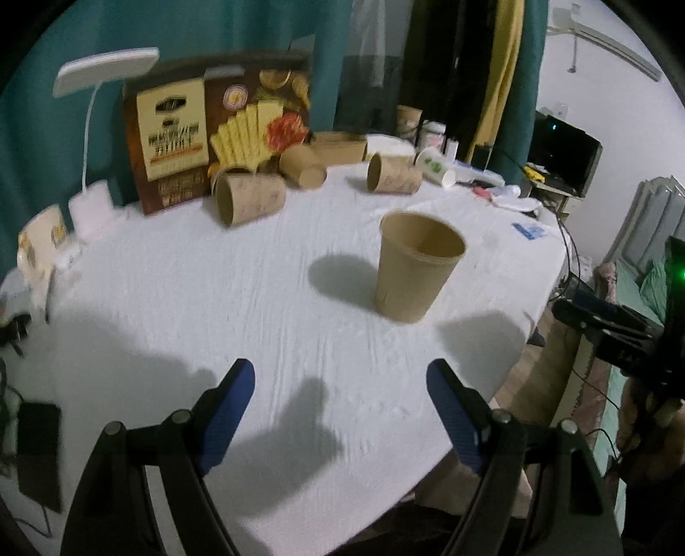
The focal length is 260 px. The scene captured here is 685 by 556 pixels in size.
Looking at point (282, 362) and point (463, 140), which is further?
point (463, 140)

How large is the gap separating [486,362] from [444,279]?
9.5 cm

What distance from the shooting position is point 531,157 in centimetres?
120.8

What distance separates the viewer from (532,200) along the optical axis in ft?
1.62

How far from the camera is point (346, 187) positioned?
0.46 m

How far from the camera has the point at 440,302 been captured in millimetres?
264

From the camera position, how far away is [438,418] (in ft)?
0.57

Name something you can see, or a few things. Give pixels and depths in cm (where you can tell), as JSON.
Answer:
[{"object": "cracker box", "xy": [214, 133], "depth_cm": 34.0}, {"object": "white desk lamp", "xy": [107, 70]}, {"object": "brown paper cup", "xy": [415, 267], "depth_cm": 18.5}, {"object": "mug", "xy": [41, 240]}, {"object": "white tablecloth", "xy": [214, 291], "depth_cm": 24.7}]

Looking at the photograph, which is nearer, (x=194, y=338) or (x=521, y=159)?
(x=194, y=338)

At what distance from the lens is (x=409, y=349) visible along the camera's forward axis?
22.0cm

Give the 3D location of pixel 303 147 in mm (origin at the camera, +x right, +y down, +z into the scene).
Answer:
(-66, -264, 432)

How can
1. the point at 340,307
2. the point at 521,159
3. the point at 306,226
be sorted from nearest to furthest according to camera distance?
1. the point at 340,307
2. the point at 306,226
3. the point at 521,159

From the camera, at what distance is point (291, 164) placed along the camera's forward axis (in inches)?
16.61

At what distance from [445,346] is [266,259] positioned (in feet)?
0.69

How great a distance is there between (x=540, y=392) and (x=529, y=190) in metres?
0.97

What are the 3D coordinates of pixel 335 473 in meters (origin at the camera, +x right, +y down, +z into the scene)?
(-0.003, 0.118, 0.141)

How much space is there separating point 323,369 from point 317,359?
11 millimetres

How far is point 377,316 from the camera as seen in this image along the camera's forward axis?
245mm
